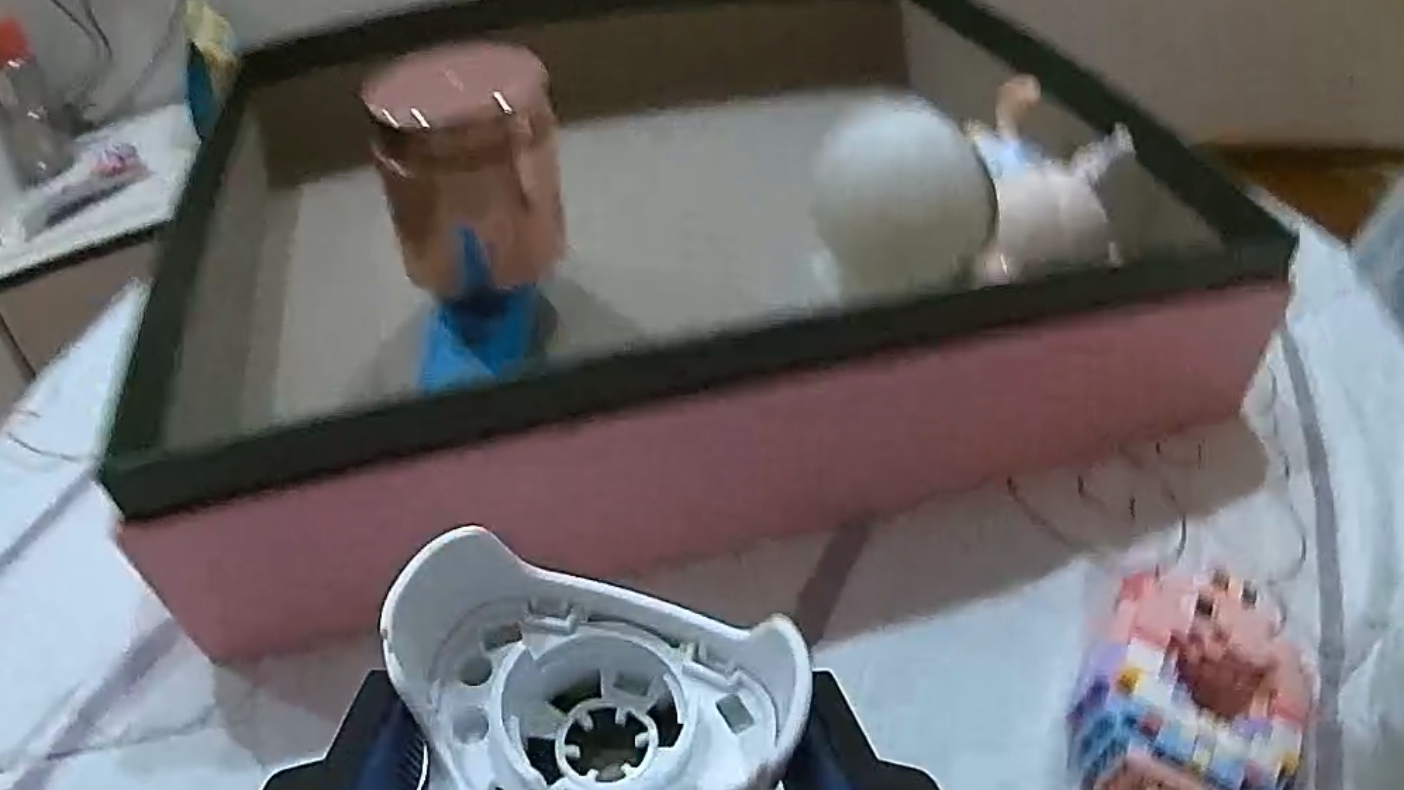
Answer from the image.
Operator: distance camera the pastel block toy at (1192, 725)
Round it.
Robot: 12 cm
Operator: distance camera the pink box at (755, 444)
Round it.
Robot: 16 cm
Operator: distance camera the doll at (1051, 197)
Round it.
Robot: 20 cm
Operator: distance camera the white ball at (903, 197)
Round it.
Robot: 17 cm
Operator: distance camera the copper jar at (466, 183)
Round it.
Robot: 20 cm
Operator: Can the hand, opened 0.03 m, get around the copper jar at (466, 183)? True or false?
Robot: false
